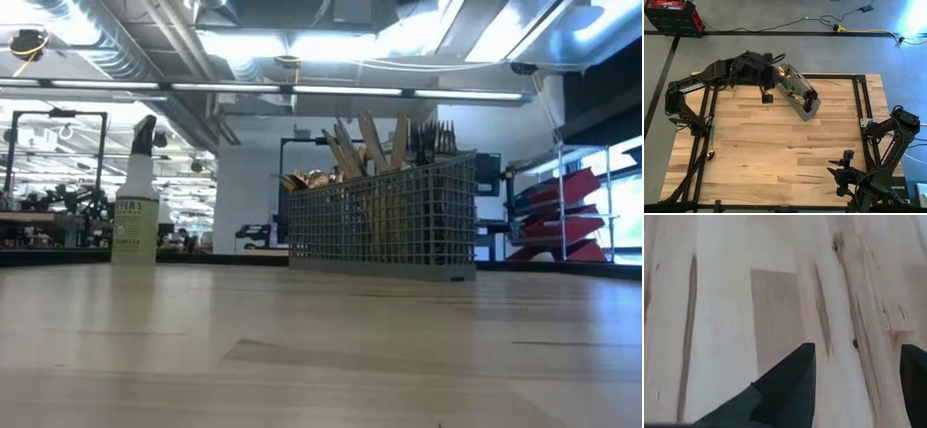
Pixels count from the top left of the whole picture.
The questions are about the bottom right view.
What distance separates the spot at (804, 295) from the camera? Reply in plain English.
It's about 0.30 m away.
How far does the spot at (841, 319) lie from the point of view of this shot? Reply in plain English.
Looks like 0.31 m.
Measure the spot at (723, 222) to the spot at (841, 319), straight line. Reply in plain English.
About 0.14 m apart.
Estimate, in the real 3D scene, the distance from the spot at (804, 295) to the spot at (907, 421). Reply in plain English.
My estimate is 0.15 m.
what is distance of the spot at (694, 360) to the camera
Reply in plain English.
Maybe 0.25 m.
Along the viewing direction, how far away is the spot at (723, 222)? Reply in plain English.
It's about 0.30 m away.
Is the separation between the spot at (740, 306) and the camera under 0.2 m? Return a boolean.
False
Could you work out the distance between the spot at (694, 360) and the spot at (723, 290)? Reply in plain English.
My estimate is 0.06 m.
